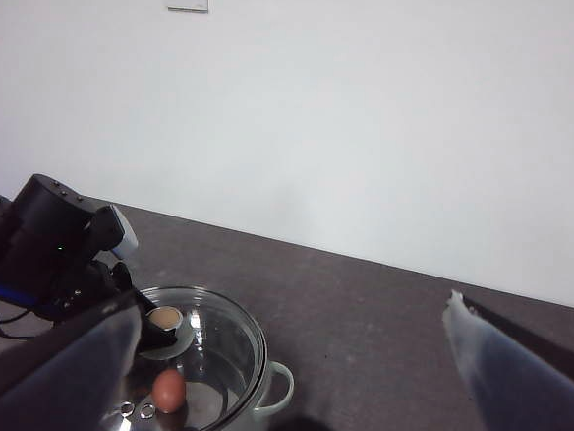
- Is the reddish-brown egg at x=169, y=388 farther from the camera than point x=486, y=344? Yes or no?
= yes
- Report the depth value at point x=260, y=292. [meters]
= 0.841
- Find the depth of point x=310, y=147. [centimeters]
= 86.6
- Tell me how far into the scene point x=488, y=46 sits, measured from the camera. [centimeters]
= 68.7
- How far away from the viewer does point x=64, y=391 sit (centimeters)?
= 9.2
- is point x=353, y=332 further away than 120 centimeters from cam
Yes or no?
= no
